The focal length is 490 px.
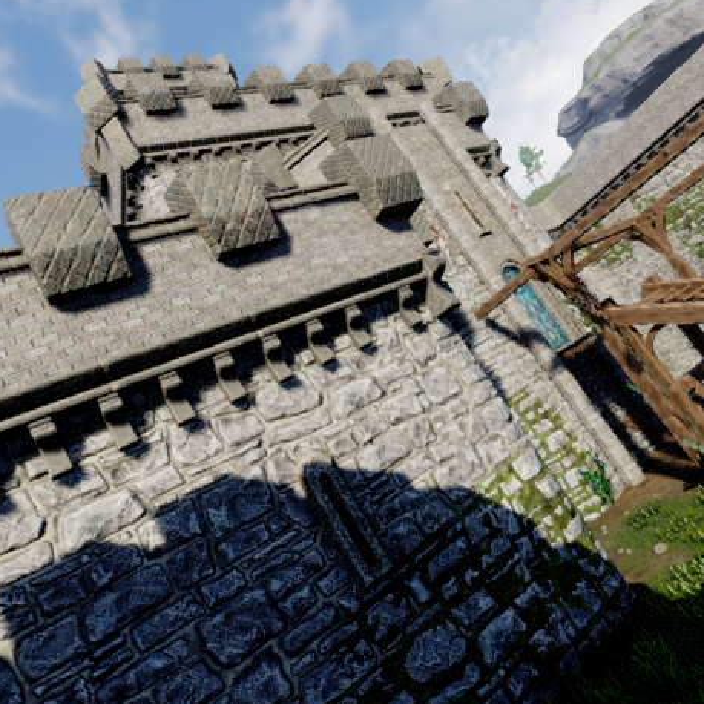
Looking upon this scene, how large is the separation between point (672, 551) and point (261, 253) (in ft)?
36.9

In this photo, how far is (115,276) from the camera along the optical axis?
314 inches

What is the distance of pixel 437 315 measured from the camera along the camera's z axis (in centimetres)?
1153

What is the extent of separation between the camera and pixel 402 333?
11.0 m

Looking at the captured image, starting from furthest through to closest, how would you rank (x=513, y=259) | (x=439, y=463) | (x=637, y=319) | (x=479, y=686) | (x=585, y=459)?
(x=513, y=259) > (x=585, y=459) > (x=637, y=319) > (x=439, y=463) > (x=479, y=686)

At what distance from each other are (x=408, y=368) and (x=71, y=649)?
760 cm

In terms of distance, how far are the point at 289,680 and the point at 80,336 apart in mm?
6183

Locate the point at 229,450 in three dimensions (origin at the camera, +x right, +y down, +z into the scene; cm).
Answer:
(-212, 169, 818)

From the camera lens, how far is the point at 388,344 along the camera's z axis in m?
10.7

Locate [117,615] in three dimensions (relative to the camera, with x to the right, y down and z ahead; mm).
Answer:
(-3304, 3710, 6434)

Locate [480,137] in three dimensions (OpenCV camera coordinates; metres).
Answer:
(5.61, -9.45, 22.99)

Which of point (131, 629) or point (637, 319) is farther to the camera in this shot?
point (637, 319)

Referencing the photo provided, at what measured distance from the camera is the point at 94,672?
6.04m

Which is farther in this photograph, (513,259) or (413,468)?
(513,259)

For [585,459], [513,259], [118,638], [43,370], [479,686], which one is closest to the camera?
[118,638]

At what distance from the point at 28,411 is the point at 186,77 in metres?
38.9

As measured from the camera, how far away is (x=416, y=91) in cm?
2931

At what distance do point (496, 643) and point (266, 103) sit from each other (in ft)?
77.5

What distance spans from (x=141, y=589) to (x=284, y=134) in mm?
21524

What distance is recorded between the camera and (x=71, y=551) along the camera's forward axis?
6563 mm

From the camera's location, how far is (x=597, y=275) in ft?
142

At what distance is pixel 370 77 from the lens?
89.3 ft

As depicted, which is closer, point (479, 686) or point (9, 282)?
point (9, 282)
